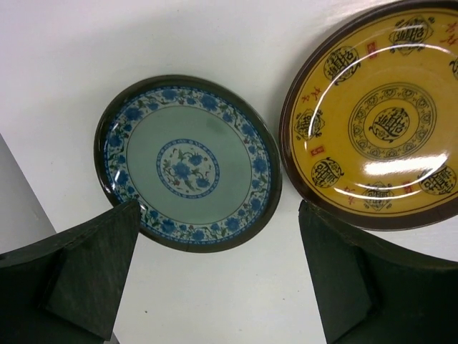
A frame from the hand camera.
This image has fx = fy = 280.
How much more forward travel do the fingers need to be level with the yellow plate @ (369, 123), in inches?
2.6 inches
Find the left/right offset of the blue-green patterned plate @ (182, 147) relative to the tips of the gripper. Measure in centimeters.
3.2 centimeters left
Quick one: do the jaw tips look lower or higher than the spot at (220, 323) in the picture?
higher
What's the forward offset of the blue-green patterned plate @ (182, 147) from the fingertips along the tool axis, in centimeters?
7.6 centimeters
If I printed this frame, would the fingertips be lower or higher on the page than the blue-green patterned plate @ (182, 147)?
lower
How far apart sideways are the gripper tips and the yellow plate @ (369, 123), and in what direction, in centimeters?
10.3 centimeters right
